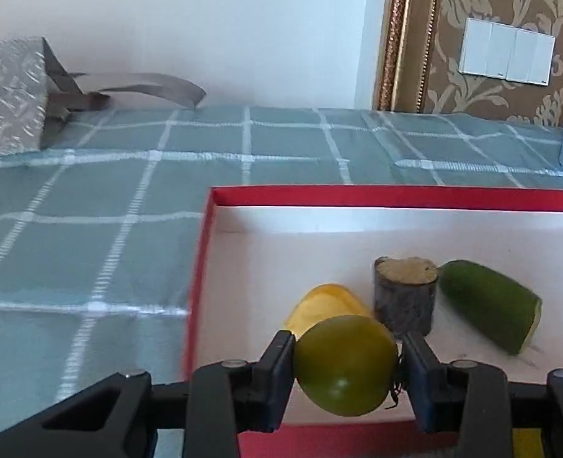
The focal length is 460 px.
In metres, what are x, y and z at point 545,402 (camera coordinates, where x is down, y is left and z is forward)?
(0.037, -0.054, 0.081)

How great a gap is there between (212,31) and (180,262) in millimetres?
521

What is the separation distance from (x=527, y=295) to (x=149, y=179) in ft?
1.050

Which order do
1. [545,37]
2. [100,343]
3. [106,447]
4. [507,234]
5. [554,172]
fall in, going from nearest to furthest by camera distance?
[106,447], [100,343], [507,234], [554,172], [545,37]

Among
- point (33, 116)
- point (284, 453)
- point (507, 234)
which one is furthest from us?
point (33, 116)

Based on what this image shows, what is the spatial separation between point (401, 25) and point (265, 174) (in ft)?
1.192

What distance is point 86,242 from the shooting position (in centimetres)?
31.5

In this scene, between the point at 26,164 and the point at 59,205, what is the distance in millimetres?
107

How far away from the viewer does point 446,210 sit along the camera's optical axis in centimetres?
33.5

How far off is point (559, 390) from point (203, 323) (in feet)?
0.656

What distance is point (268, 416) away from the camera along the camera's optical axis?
10.0 cm

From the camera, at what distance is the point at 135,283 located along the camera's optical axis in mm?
279

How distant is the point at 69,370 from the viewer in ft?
0.704

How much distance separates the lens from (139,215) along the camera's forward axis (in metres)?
0.351

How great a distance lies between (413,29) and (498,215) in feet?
1.320

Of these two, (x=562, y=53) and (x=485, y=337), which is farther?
(x=562, y=53)

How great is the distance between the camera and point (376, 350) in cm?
13.2

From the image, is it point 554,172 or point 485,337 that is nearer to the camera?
point 485,337

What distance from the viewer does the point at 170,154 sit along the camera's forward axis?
447mm

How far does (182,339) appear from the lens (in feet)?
0.796

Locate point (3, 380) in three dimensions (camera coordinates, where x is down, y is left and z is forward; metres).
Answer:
(0.077, 0.149, 0.203)

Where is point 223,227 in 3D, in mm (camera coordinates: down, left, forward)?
(-1, 41, 324)

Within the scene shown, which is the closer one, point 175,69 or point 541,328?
point 541,328
